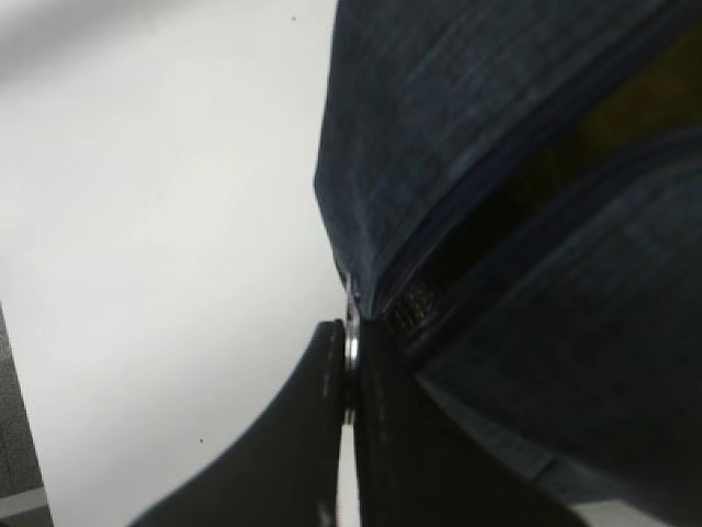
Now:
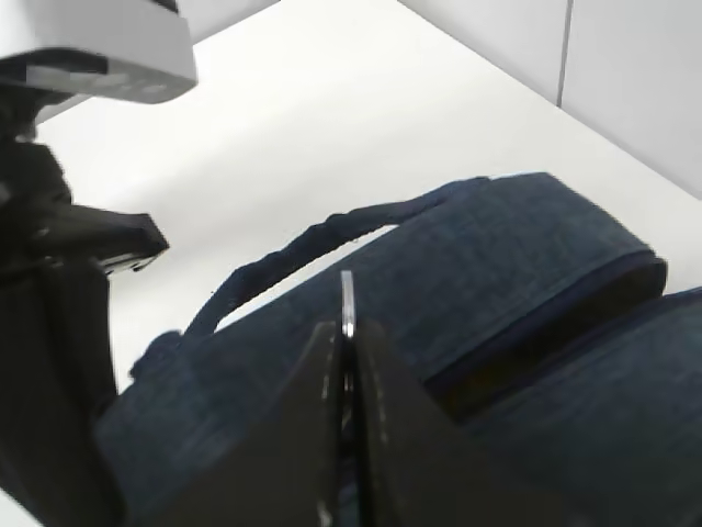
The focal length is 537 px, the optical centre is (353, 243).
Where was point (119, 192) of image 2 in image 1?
out of view
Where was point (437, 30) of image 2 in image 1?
out of view
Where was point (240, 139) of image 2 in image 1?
out of view
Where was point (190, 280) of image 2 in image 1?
[276, 15]
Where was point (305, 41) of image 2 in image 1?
out of view
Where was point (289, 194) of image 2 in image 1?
out of view
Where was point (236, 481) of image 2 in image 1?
on the gripper
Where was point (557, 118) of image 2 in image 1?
out of view
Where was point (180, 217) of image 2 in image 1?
out of view
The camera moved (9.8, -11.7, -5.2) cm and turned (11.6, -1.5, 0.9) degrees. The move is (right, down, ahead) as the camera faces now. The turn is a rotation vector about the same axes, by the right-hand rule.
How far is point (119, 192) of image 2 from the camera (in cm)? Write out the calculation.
In image 1: out of view, so can't triangulate
Depth ≈ 58.6 cm
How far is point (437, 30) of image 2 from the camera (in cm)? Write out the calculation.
In image 1: out of view, so can't triangulate
Depth ≈ 64.4 cm
